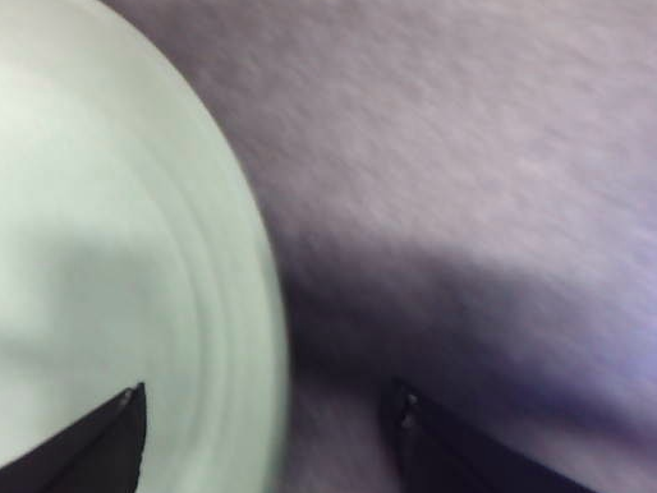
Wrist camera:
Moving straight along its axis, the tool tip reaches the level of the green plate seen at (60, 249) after 3.7 cm.
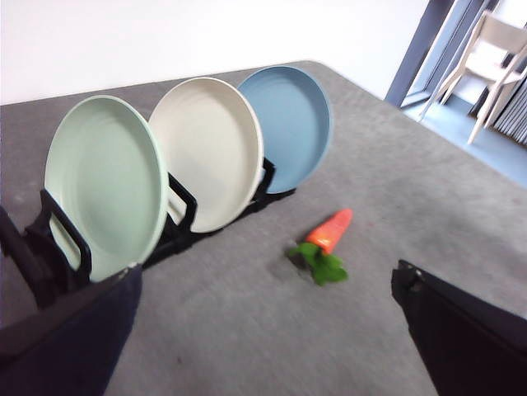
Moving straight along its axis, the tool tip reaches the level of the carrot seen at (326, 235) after 36.0 cm.
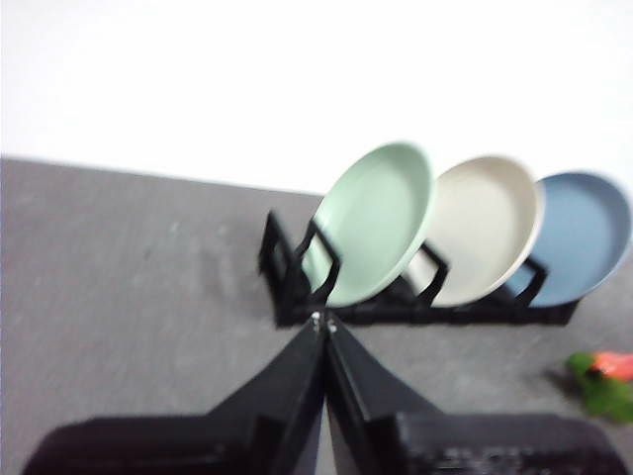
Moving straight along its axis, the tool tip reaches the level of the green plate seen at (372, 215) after 38.6 cm.
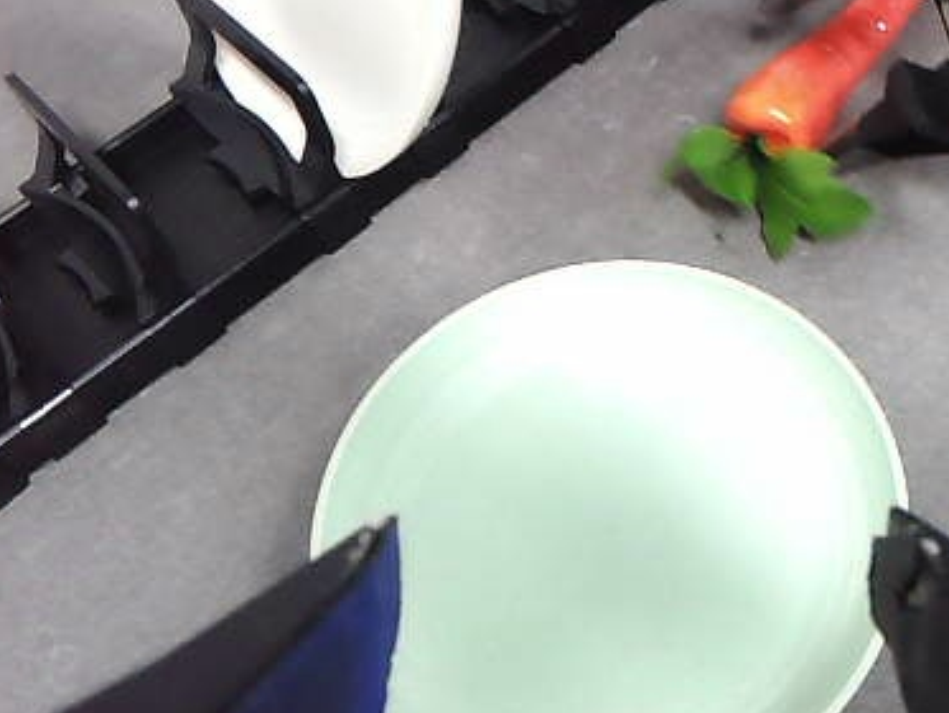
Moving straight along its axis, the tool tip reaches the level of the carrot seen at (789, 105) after 33.7 cm.
